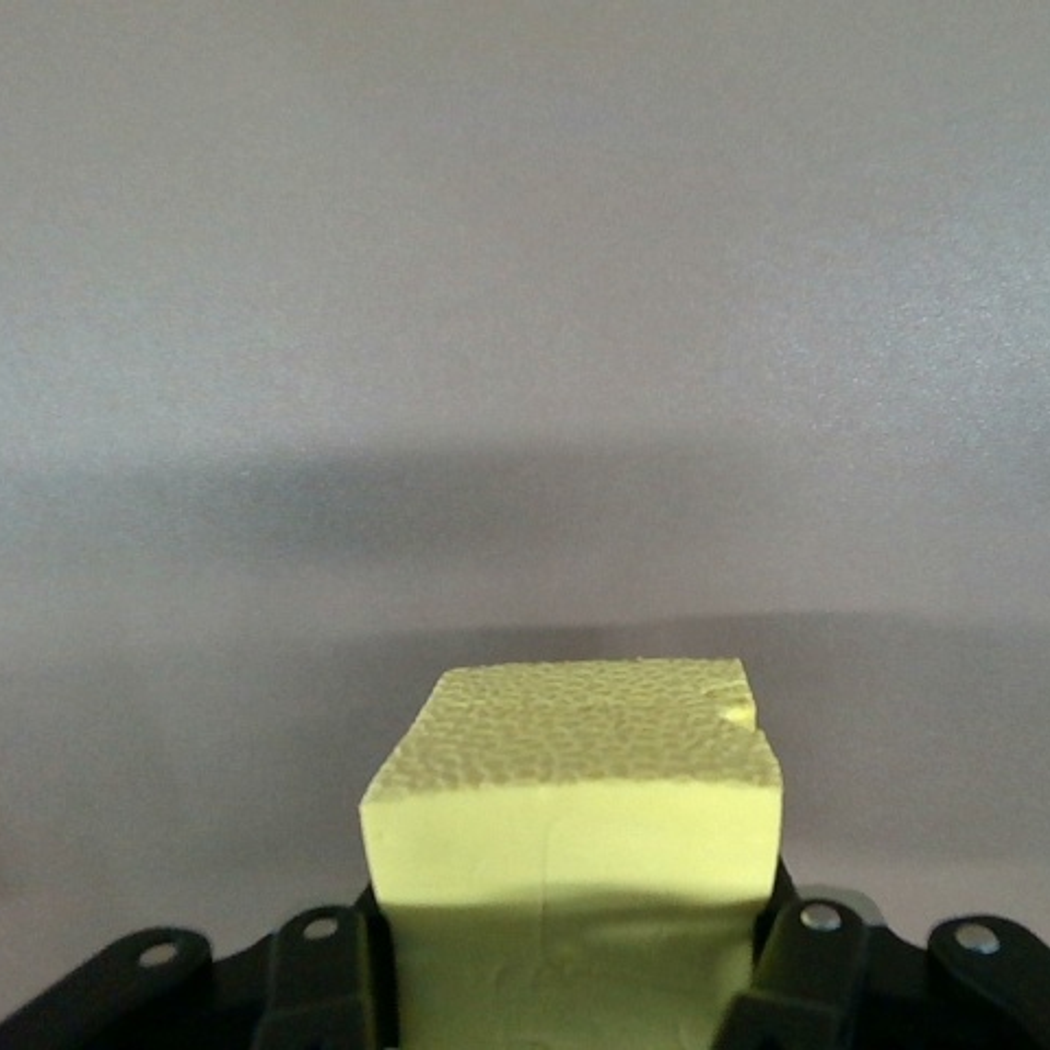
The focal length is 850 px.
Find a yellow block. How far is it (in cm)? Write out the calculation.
Position in the image: (572, 819)
Endpoints: (368, 855), (777, 855)
Apparent size = 777 − 368 = 409 px
Real size ≈ 5.7 cm
Distance from the camera = focal length × real size ÷ apparent size = 850 × 5.7 ÷ 409 = 11.8 cm
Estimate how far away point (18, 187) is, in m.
0.227
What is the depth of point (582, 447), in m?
0.225
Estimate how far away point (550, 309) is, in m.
0.221
